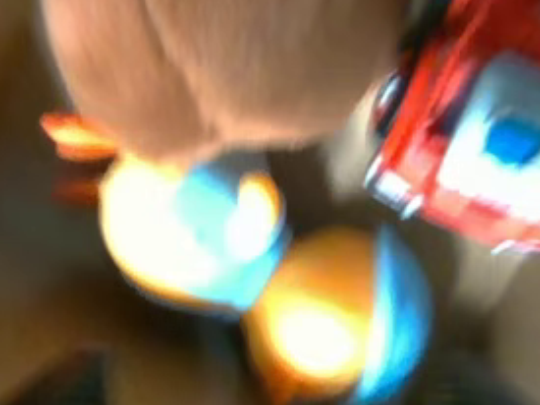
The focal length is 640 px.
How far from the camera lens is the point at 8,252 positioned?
0.702 ft

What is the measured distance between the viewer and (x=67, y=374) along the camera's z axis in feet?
0.27

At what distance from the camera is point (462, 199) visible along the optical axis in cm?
14.5

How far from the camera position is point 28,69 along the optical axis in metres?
0.21

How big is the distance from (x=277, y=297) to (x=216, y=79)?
0.228 feet

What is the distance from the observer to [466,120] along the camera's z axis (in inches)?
5.36

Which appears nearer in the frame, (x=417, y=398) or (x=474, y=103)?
(x=474, y=103)

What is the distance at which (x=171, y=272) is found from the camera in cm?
17.1

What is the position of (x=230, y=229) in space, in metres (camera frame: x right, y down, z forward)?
(-0.010, 0.007, 0.169)

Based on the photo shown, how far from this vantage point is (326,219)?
21.5 cm

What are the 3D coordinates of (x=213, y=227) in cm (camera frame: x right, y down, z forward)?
(-1.5, 0.6, 16.9)

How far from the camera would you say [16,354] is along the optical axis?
0.18 metres

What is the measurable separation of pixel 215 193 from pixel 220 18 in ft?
0.18

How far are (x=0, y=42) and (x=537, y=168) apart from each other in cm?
15.4

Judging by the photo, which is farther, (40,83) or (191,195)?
(40,83)

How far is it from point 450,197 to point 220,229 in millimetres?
59

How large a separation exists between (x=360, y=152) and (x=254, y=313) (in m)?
0.06

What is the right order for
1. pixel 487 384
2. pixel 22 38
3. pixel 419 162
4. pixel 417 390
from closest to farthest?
pixel 487 384
pixel 419 162
pixel 22 38
pixel 417 390

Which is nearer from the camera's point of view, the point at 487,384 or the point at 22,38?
the point at 487,384

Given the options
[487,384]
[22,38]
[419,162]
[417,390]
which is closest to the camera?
[487,384]

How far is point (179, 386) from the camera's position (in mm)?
193

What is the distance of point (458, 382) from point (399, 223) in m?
0.13

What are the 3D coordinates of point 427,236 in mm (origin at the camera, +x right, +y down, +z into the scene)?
(52, 11, 213)
